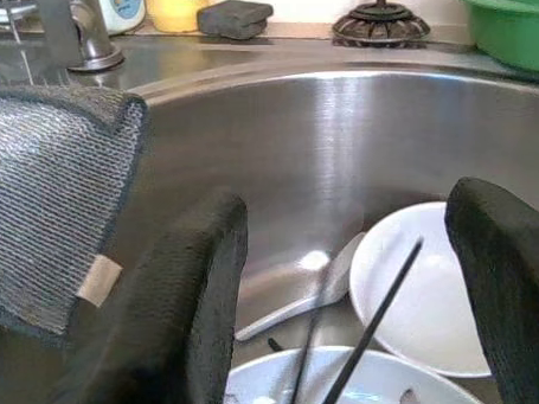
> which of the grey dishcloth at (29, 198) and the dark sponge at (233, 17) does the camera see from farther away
It's the dark sponge.
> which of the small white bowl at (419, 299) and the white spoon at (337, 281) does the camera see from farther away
It's the white spoon.
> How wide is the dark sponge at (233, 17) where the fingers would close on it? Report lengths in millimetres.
Approximately 57 millimetres.
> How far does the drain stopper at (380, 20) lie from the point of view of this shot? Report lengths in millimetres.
Looks like 366 millimetres.
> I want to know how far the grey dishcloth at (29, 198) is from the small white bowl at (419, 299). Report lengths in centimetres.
Close to 24.0 centimetres.
